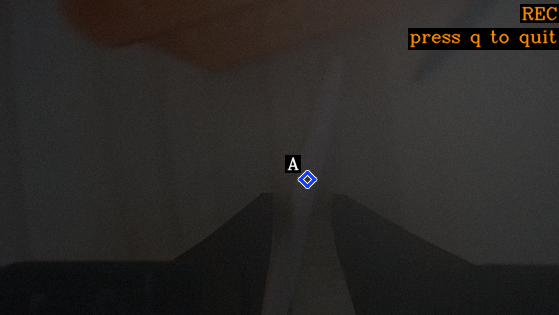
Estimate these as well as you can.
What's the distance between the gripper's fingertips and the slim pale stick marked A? About 0.7 inches.
